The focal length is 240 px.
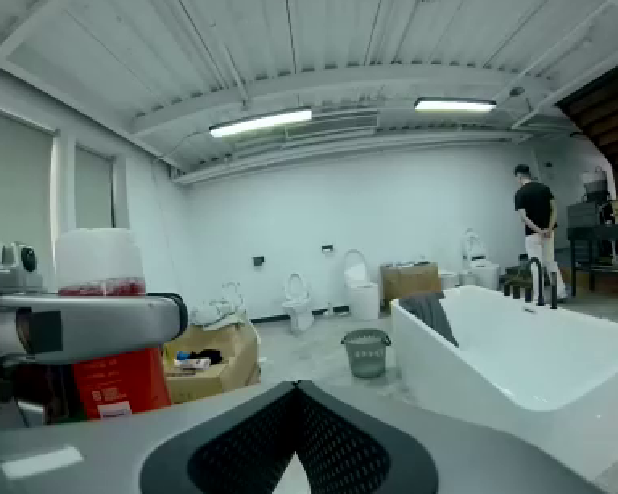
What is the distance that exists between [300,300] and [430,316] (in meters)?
1.948

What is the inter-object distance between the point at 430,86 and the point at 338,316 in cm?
341.6

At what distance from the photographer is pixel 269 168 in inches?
150.27

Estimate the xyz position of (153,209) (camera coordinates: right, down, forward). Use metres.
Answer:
(-2.049, -0.515, 2.890)

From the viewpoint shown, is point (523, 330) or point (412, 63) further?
point (412, 63)

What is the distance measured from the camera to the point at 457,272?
11.365 feet

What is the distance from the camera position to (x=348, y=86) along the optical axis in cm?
227.2

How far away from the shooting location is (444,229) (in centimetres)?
375.7

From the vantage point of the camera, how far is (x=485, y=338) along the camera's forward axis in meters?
1.412

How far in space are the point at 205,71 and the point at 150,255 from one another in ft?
7.059

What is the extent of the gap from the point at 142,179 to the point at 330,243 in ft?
9.252

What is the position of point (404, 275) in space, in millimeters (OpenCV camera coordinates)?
(1224, 360, 2987)

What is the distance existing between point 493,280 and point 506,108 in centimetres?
261.6

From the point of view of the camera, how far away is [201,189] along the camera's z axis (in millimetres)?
3840

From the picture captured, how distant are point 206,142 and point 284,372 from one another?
3.137m

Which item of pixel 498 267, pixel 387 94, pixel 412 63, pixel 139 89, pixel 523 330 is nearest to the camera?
pixel 523 330

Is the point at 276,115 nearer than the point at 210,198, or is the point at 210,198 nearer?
the point at 276,115

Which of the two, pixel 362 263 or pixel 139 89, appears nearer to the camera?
pixel 139 89

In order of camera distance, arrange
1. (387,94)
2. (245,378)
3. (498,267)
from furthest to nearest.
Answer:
(498,267) > (387,94) > (245,378)

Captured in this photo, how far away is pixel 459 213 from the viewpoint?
148.02 inches

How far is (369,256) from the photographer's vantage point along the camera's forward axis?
3775 millimetres

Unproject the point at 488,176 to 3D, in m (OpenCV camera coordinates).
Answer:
(3.207, -1.305, 3.770)

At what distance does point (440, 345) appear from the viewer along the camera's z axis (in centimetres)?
93.6
